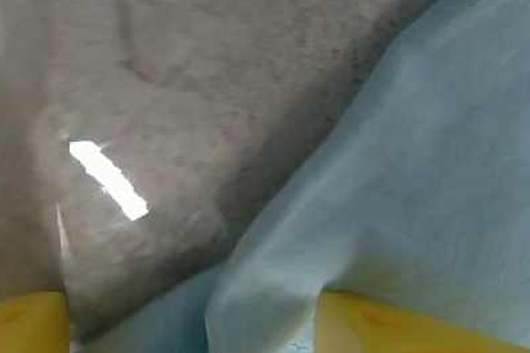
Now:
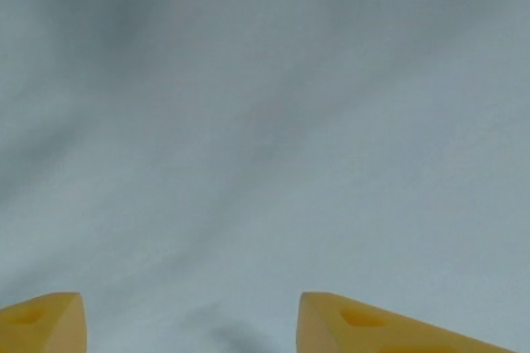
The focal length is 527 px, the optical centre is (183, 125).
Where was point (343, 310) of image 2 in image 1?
on the gripper
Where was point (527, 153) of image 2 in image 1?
out of view
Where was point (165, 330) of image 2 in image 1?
out of view
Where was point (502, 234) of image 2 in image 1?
out of view
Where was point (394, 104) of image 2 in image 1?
out of view
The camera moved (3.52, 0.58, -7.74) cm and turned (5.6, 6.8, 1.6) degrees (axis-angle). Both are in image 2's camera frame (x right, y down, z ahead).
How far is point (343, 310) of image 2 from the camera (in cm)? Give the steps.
In image 1: it moves with the camera, so can't triangulate
Estimated depth ≈ 8.1 cm
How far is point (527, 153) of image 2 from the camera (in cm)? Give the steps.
In image 1: out of view, so can't triangulate
Estimated depth ≈ 19.3 cm
